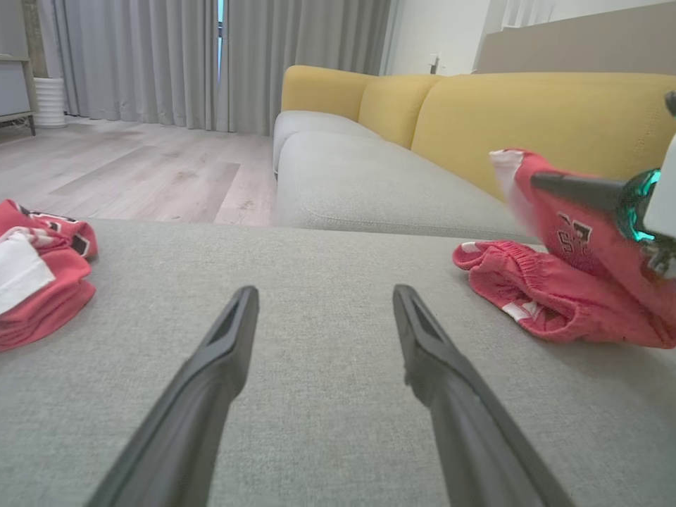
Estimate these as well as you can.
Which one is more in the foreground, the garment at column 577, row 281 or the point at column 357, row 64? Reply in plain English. Looking at the garment at column 577, row 281 and the point at column 357, row 64, the camera sits closer to the garment at column 577, row 281.
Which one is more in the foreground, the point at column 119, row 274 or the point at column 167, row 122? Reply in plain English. Looking at the point at column 119, row 274 and the point at column 167, row 122, the camera sits closer to the point at column 119, row 274.
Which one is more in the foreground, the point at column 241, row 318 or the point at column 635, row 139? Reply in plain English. Looking at the point at column 241, row 318 and the point at column 635, row 139, the camera sits closer to the point at column 241, row 318.
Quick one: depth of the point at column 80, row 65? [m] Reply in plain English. By my estimate, the point at column 80, row 65 is 3.11 meters from the camera.
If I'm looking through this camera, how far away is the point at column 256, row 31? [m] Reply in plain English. In camera coordinates, the point at column 256, row 31 has a depth of 3.26 meters.
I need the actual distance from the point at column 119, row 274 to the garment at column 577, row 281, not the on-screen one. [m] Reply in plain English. The vector from the point at column 119, row 274 to the garment at column 577, row 281 has a length of 0.39 meters.
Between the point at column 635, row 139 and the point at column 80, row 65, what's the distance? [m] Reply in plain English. Measured point to point, the point at column 635, row 139 and the point at column 80, row 65 are 4.16 meters apart.
